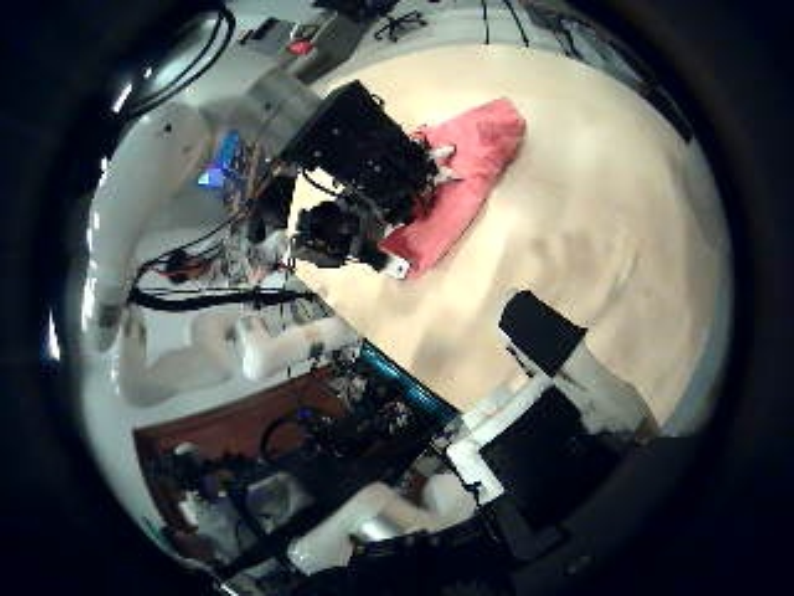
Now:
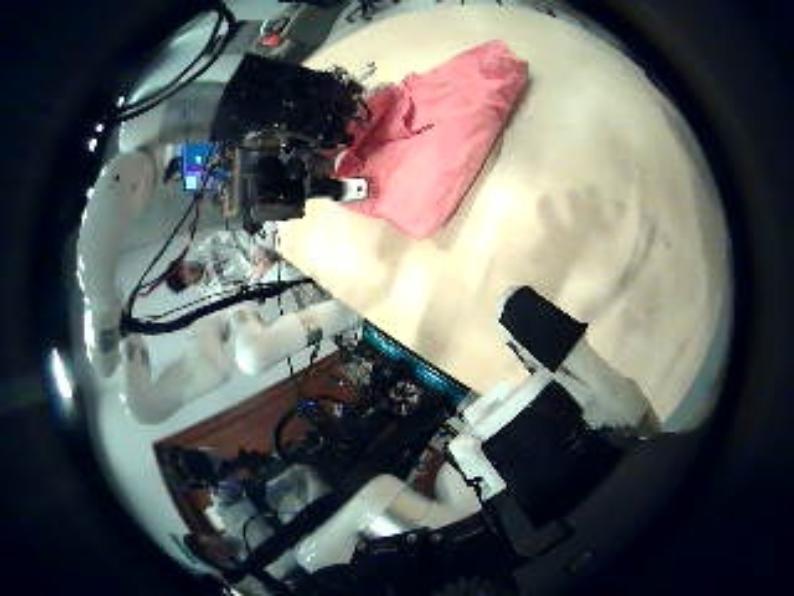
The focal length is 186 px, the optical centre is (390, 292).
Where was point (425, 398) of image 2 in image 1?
[414, 418]
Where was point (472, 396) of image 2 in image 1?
[461, 416]
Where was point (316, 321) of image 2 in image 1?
[319, 336]
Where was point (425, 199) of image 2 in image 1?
[431, 239]
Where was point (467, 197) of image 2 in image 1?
[464, 237]
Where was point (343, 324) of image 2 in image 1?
[344, 341]
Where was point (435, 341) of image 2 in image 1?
[431, 360]
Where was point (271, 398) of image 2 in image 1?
[258, 407]
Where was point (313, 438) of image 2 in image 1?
[310, 445]
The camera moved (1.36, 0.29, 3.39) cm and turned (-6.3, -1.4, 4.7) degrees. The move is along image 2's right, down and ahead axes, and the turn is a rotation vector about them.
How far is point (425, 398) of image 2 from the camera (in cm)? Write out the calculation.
In image 1: (414, 418)
Lens distortion: too large to triangulate
Estimated depth ≈ 44.0 cm
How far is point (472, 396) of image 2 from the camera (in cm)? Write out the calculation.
In image 1: (461, 416)
Lens distortion: too large to triangulate
Estimated depth ≈ 34.1 cm
